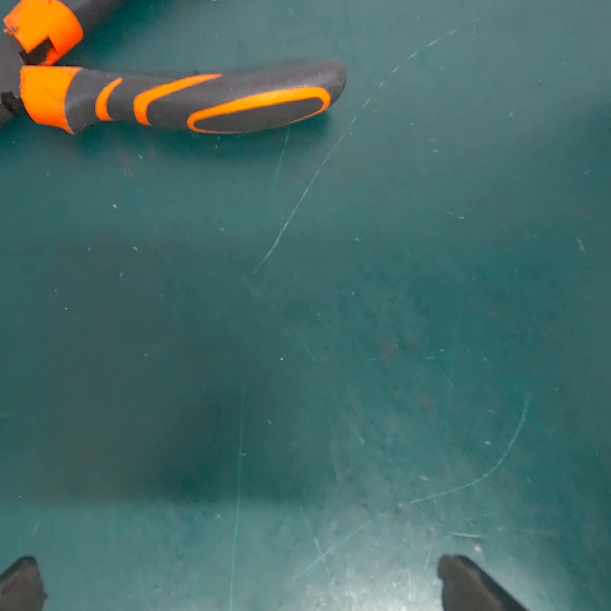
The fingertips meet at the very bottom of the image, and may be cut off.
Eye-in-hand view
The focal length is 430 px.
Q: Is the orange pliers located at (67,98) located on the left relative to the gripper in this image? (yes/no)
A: yes
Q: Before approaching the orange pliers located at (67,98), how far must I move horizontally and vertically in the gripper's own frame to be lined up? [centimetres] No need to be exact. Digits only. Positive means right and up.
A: [-6, 9]
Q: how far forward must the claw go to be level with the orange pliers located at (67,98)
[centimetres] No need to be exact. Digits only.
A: 11
